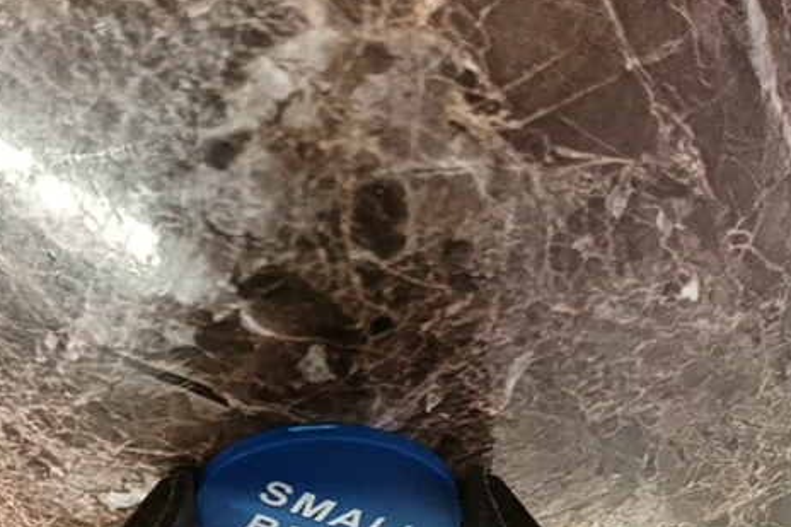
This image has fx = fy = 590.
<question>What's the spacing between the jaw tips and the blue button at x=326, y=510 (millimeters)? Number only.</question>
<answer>8</answer>
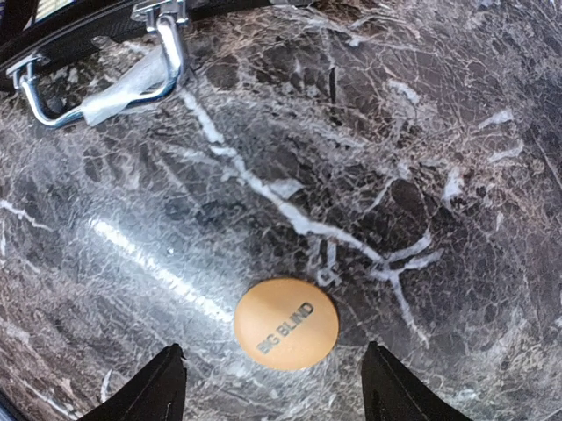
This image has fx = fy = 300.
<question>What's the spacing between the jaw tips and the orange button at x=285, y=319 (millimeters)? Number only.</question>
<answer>39</answer>
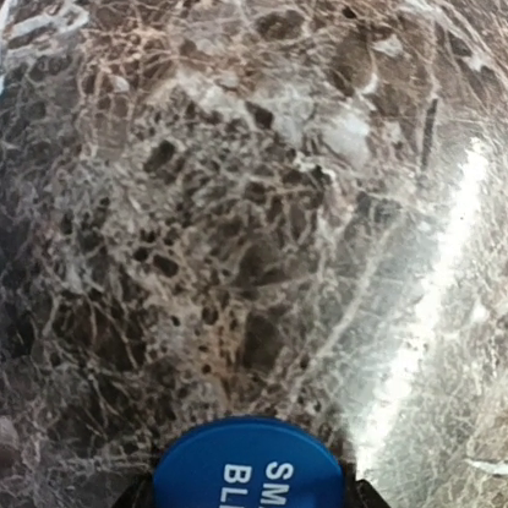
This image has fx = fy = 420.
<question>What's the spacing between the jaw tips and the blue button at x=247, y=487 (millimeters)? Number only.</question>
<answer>6</answer>
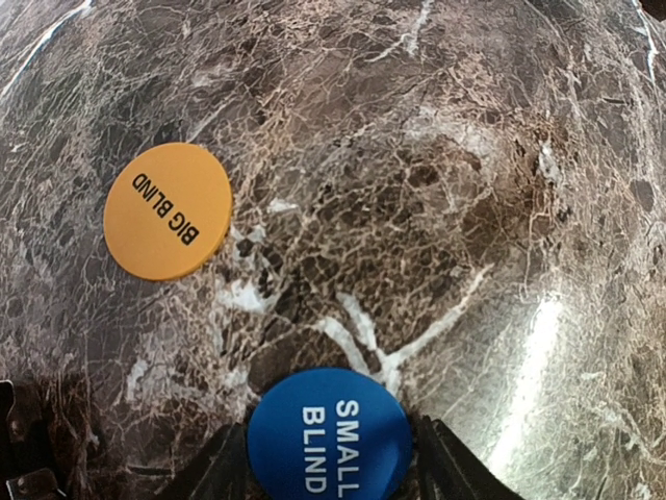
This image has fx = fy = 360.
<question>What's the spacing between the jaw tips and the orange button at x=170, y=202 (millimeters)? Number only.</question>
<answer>90</answer>
